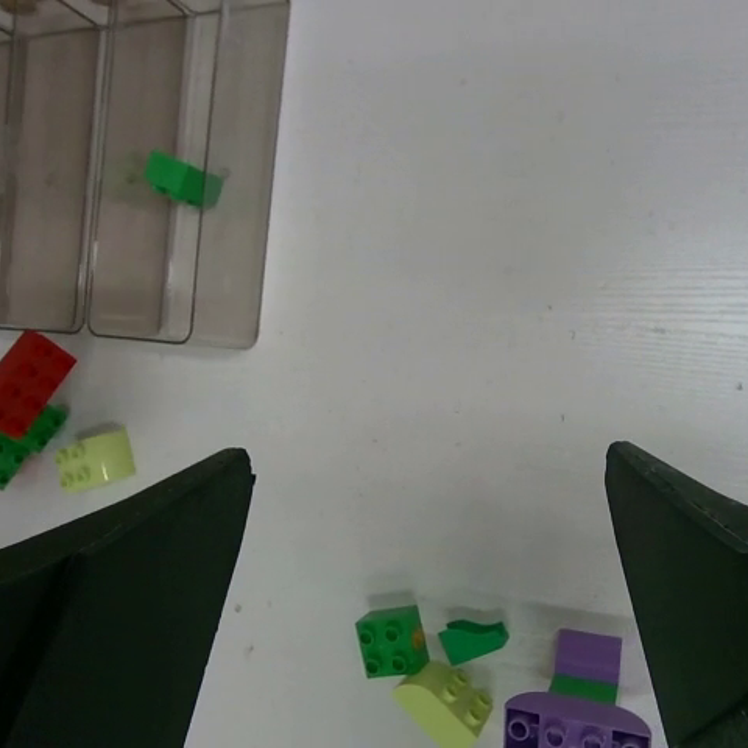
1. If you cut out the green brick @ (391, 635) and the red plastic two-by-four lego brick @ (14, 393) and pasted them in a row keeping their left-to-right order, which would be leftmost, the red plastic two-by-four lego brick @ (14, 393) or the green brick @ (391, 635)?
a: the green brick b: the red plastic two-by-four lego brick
b
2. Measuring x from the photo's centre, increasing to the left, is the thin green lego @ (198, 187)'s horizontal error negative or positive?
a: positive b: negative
a
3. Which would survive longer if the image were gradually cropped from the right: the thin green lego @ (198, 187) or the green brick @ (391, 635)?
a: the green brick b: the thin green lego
b
